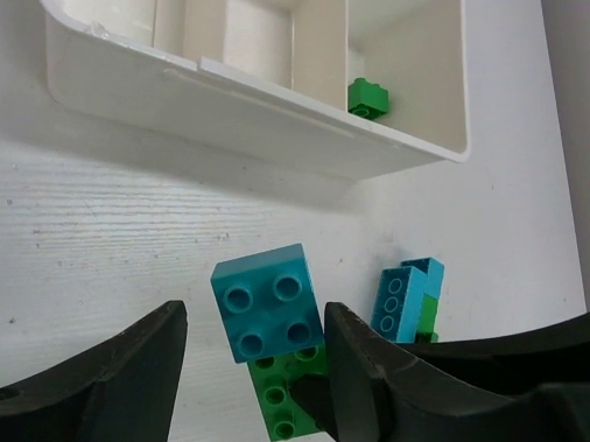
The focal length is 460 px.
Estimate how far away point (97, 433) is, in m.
0.072
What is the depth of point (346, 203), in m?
0.372
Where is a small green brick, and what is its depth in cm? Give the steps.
Pixel: (430, 302)
Edge pixels: (425, 333), (431, 296)
Size in the image = sqrt((431 - 425)**2 + (333 - 296)**2) = 37 px
True size ~ 3.1 cm
Distance = focal length * true size / size in the image = 460 * 3.1 / 37 = 38.5 cm
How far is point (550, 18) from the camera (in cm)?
63.2
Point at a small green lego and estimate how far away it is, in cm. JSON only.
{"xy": [274, 372], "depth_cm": 17.3}
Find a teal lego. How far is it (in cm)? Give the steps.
Pixel: (267, 304)
Edge pixels: (254, 254), (279, 355)
Size in the image = sqrt((279 - 254)**2 + (355 - 254)**2) = 104 px
True size ~ 3.5 cm
Distance = focal length * true size / size in the image = 460 * 3.5 / 104 = 15.5 cm
